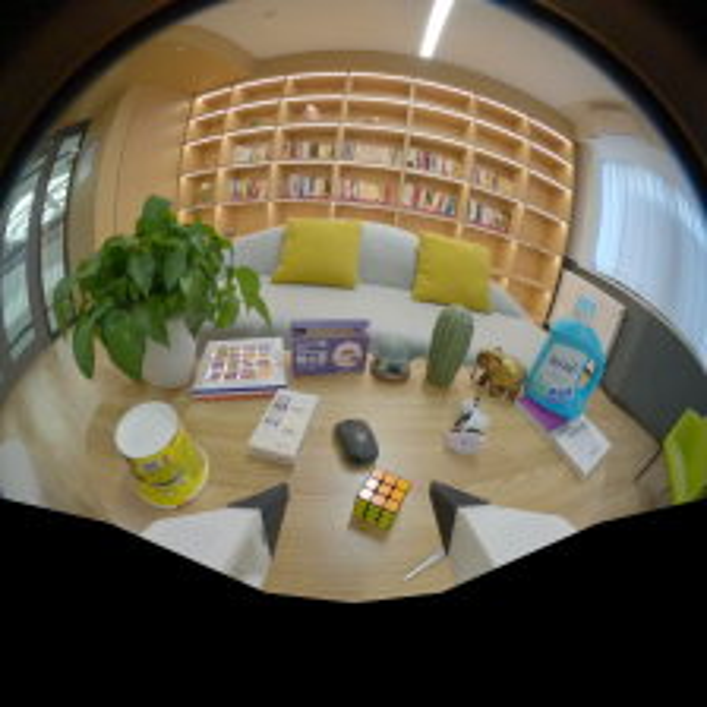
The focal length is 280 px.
Operator: If you stretched a string from the spot at <257, 209> straight to the spot at <484, 159>, how long would it be (centimeters)? Just the number.
Robot: 237.1
Operator: What is the depth value of the spot at <484, 159> (centimeters)? Just the number.
Robot: 192.8
Operator: Of the spot at <257, 209> and the spot at <449, 418>, which sits deeper in the scene?
Robot: spot at <257, 209>
Operator: What's the depth to the spot at <572, 478> (centimeters)? Just the number.
Robot: 36.5
Operator: Not the pixel distance, the real one: how far is the spot at <449, 418> from the spot at <490, 500> (centimeters)? Just the number.
Robot: 19.5
Operator: Depth to the spot at <490, 500>, please. In centimeters, please. Just the number.
Robot: 34.7
Operator: Along the viewing direction, how far away is the spot at <462, 162> (centimeters)? Just the number.
Robot: 194.6
